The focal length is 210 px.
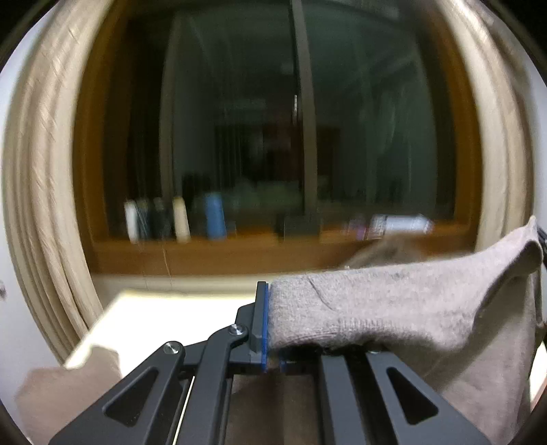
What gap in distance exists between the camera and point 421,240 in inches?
21.91

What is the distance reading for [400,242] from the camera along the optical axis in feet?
1.803

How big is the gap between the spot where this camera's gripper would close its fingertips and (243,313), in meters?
0.042

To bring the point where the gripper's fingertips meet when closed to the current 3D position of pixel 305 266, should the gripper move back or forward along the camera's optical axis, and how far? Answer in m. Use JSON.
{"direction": "forward", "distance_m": 0.410}

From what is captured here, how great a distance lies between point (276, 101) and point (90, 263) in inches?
30.38

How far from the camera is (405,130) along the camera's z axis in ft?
1.991

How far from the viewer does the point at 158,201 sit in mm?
600

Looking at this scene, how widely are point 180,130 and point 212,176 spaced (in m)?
0.186

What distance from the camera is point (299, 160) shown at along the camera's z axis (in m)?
0.610

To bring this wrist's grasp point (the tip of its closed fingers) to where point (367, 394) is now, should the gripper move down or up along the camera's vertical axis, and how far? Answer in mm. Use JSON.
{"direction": "down", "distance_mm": 18}

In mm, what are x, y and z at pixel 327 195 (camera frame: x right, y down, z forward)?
(182, -109, 634)

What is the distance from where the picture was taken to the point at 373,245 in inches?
21.78

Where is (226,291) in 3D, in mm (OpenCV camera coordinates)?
(-114, 164, 535)

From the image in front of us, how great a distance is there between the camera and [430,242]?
565mm

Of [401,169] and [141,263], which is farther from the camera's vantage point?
[401,169]

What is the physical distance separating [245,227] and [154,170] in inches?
14.04

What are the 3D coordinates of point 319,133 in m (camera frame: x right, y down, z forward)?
(0.155, -0.299, 0.587)

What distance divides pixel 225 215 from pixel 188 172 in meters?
0.176

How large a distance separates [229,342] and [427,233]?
74.7 cm

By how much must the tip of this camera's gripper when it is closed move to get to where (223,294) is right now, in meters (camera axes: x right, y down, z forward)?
(-0.123, 0.137, 0.407)

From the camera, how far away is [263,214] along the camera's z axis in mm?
633

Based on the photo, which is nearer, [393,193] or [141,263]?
[141,263]

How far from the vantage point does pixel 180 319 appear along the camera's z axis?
0.477 meters

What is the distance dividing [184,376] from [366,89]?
0.835 m

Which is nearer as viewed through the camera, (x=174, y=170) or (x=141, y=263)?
(x=141, y=263)
